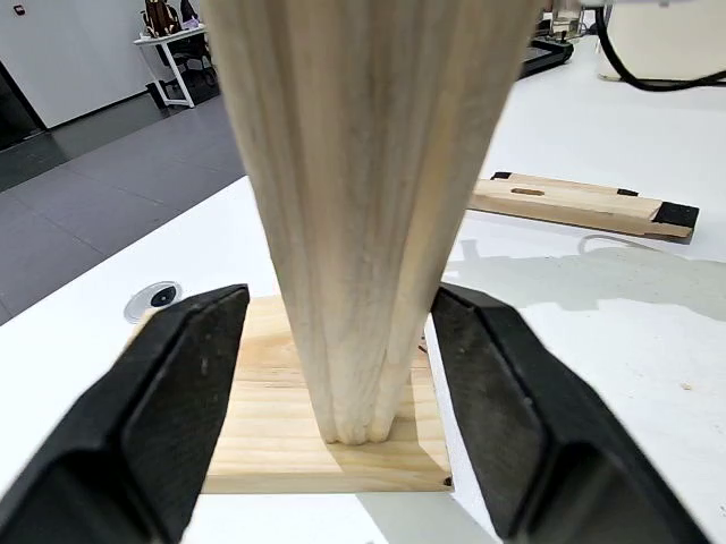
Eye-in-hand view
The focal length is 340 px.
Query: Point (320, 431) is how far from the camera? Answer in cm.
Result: 18.2 cm
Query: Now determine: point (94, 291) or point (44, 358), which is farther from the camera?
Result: point (94, 291)
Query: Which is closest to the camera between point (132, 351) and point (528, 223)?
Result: point (132, 351)
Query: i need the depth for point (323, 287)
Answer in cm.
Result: 8.0 cm
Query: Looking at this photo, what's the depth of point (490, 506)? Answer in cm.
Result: 6.8 cm
